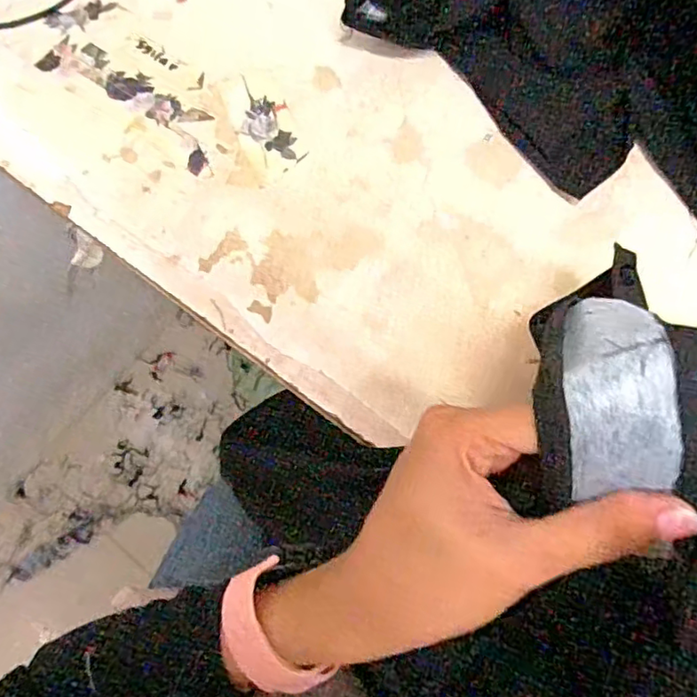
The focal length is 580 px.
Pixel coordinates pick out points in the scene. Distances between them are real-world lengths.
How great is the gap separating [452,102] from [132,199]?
241 mm

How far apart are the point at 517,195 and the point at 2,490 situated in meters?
0.995

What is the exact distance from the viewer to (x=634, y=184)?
39.8 centimetres

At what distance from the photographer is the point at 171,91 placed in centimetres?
43.2

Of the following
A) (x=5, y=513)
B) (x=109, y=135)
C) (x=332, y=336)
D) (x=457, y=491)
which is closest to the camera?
(x=457, y=491)

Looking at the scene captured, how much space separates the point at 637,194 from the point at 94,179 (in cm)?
37.8

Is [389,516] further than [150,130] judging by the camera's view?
No

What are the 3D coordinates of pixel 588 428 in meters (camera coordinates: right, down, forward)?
(0.077, 0.026, 0.193)

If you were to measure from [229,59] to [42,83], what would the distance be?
0.146 meters

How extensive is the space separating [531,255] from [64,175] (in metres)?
0.331

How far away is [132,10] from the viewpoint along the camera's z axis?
0.459 metres

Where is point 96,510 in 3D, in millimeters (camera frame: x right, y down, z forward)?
(-450, 289, 1041)

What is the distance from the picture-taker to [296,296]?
0.378 meters

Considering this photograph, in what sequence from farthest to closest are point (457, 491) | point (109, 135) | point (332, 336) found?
point (109, 135) > point (332, 336) > point (457, 491)

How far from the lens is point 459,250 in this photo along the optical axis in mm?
386

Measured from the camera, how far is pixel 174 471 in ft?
3.538

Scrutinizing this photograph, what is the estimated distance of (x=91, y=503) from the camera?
1.044 metres

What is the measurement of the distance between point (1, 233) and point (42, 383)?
294mm

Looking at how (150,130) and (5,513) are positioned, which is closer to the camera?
(150,130)

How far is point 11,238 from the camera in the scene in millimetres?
795

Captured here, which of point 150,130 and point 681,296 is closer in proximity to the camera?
point 681,296

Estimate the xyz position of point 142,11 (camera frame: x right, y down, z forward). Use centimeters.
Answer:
(-16.8, -27.4, 45.7)

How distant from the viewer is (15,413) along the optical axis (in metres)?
0.960
